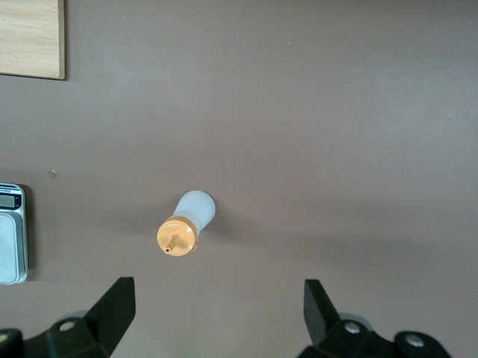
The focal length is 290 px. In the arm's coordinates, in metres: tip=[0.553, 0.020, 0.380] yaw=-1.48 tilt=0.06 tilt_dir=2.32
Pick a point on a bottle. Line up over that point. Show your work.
Bottle: at (195, 212)
Going straight down, the gripper lands at: (242, 181)
Gap right in the picture ≈ -0.072 m
Gap up in the picture ≈ -0.035 m
Picture right, in the arm's axes = (cos(yaw), sin(yaw)) = (cos(-1.48), sin(-1.48)) = (0.091, -0.996)
Picture up, in the arm's axes = (-sin(yaw), cos(yaw)) = (0.996, 0.091)
Move = gap right × picture right + gap up × picture up = -0.072 × (0.091, -0.996) + (-0.035) × (0.996, 0.091) = (-0.041, 0.069) m
Goal = tip + move = (0.553, 0.020) + (-0.041, 0.069) = (0.512, 0.089) m
Length of the move = √((-0.041)² + 0.069²) = 0.080 m
Lined up to begin with (within 0.02 m)? 0.080 ≥ 0.02, so no
